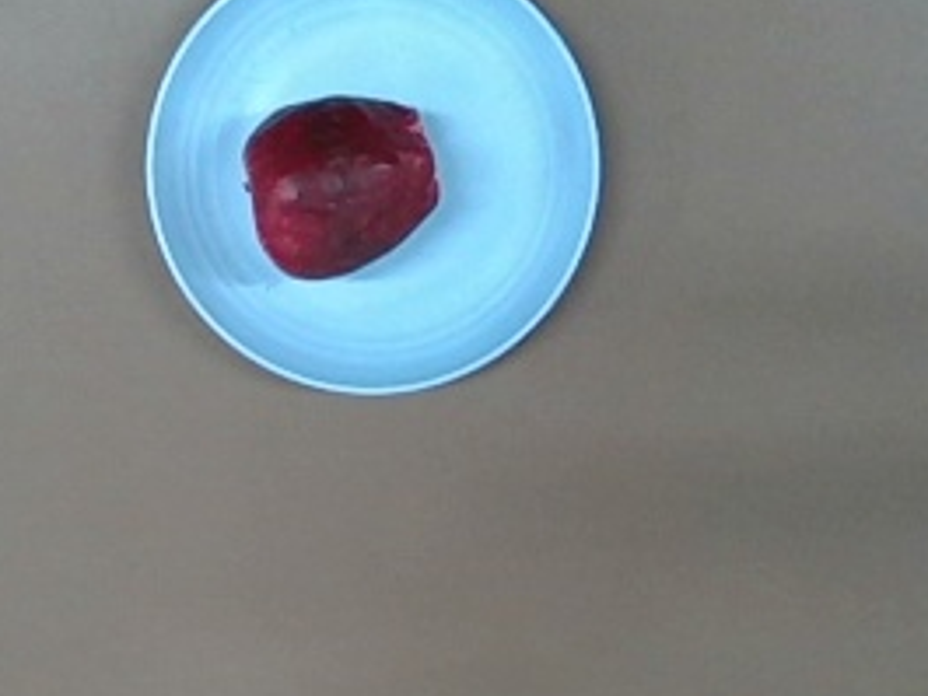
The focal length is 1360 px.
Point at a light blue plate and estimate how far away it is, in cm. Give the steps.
Location: (376, 19)
Edge pixels: (148, 167), (597, 167)
Size in pixels = 597 - 148 = 449 px
Physical size ~ 19.8 cm
Distance = focal length * physical size / size in pixels = 1360 * 19.8 / 449 = 60.0 cm
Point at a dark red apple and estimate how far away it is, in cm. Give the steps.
Location: (337, 166)
Edge pixels: (254, 206), (431, 162)
Size in pixels = sqrt((431 - 254)**2 + (206 - 162)**2) = 182 px
Physical size ~ 7.5 cm
Distance = focal length * physical size / size in pixels = 1360 * 7.5 / 182 = 56.0 cm
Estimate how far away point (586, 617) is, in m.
0.64
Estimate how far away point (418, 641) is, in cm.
65.1
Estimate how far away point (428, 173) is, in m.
0.57
